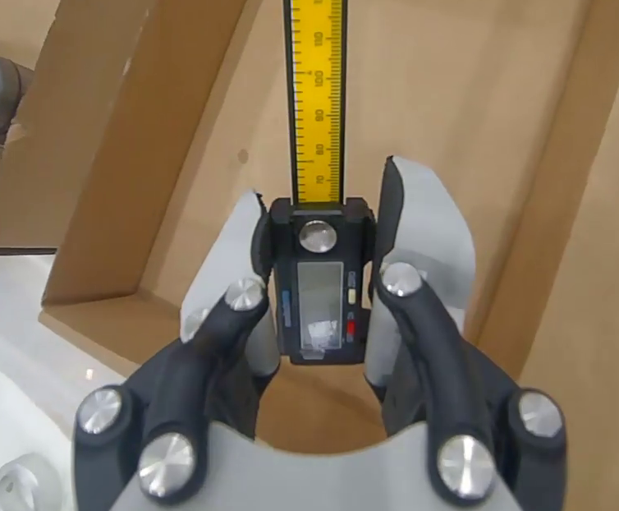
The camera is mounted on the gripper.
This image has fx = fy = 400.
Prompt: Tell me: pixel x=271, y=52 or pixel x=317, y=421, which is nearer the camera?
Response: pixel x=317, y=421

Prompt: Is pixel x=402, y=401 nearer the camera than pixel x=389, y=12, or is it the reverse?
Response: pixel x=402, y=401

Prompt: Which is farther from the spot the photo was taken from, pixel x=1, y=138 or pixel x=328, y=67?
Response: pixel x=1, y=138

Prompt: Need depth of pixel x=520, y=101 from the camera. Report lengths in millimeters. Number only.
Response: 194

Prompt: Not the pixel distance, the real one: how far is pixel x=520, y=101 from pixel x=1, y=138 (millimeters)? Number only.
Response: 297

